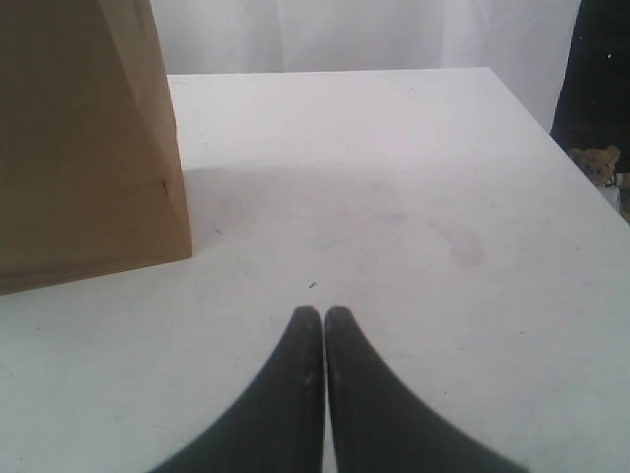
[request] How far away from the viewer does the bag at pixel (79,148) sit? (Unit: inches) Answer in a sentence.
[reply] The range from the camera to the bag at pixel (79,148) is 11.5 inches.
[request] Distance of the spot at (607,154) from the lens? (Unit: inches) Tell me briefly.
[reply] The spot at (607,154) sits 50.4 inches from the camera.
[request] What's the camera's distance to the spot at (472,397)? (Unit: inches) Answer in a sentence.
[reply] Along the camera's viewing axis, the spot at (472,397) is 11.0 inches out.
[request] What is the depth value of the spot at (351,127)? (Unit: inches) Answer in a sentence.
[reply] Measured from the camera, the spot at (351,127) is 21.9 inches away.
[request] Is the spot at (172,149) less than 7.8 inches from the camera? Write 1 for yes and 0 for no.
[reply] 0
